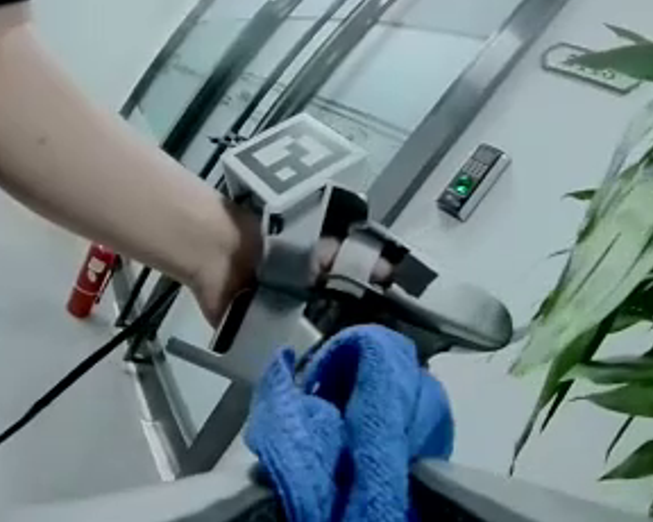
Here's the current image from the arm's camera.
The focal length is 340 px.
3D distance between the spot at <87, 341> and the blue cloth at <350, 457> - 1881 mm
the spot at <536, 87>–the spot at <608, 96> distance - 184 mm
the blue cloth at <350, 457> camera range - 83 mm
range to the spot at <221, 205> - 204 mm
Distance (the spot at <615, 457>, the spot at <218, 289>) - 683 mm
